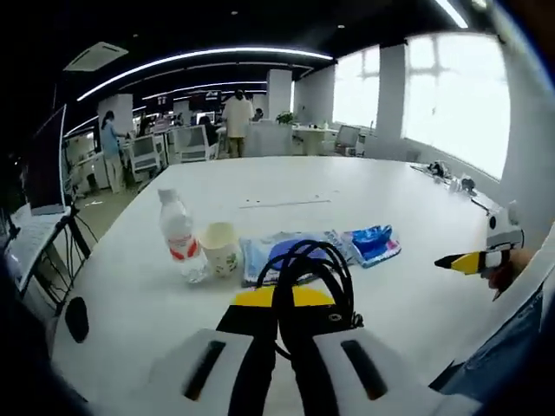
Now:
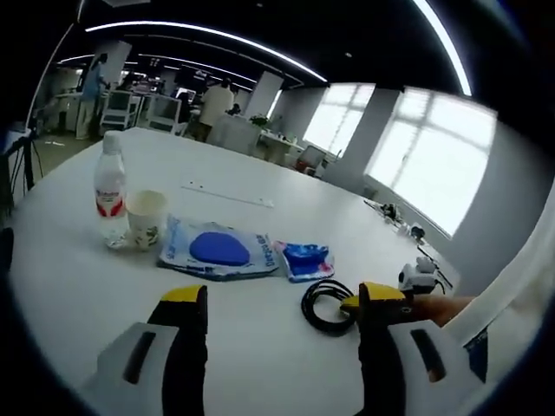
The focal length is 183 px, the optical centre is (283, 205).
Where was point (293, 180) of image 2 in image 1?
[339, 166]
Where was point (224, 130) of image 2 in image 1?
[256, 138]
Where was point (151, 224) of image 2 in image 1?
[228, 253]
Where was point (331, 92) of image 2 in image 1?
[341, 67]
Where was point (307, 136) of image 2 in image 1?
[335, 117]
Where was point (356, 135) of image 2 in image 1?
[381, 101]
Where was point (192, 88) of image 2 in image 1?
[210, 110]
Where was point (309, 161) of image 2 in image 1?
[346, 141]
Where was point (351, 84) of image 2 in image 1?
[356, 53]
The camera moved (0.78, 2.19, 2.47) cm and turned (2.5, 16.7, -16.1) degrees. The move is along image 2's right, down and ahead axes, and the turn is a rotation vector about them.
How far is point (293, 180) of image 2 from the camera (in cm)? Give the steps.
Same point in image 1: (339, 166)
Lens distortion: small
With the camera's turn undone = (339, 166) rotated by (-2.5, -16.7, 16.1) degrees = (291, 185)
Parallax in y = 185 − 180 = 5 px, too small to triangulate
Estimated depth ≈ 98.8 cm
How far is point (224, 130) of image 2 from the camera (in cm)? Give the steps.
Same point in image 1: (256, 138)
Lens distortion: too large to triangulate
Estimated depth ≈ 151.8 cm
